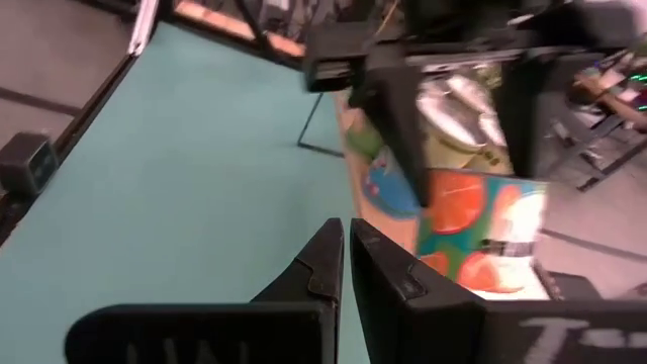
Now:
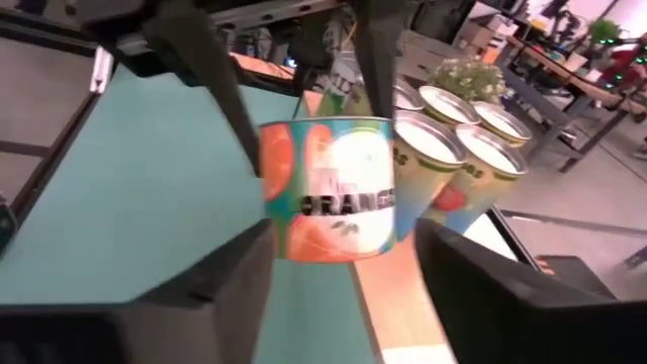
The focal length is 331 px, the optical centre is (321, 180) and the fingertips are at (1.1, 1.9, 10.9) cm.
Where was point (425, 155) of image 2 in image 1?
[445, 133]
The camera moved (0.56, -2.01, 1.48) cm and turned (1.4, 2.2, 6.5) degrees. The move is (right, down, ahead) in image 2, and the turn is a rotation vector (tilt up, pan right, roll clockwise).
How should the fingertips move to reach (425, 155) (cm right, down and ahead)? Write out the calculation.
Same point in image 1: (445, 133)
Lens distortion: small
With the camera's turn undone = (445, 133) rotated by (-1.4, -2.2, -6.5) degrees = (425, 129)
Parallax in y = 129 - 155 = -26 px
Pixels from centre = 129 - 180 = -51 px
Depth = (focal length * move down - pixels from centre * move ahead) / parallax = (331 * (-2.01) - (-51) * 1.48) / (-26) = (-665.31 - (-75.48)) / (-26) = -589.83 / (-26) = 22.7 cm
Right of the camera = (x - centre x) * depth / focal length = (425 - 321) * 22.7 / 331 = 7.1 cm
Down from the camera = (y - centre y) * depth / focal length = (155 - 180) * 22.7 / 331 = -1.7 cm
Offset = (right, down, depth) - fingertips = (7.1, -1.7, 22.7) - (1.1, 1.9, 10.9) = (6.0, -3.6, 11.8) cm
If I closed now, would that point be between the fingertips? no
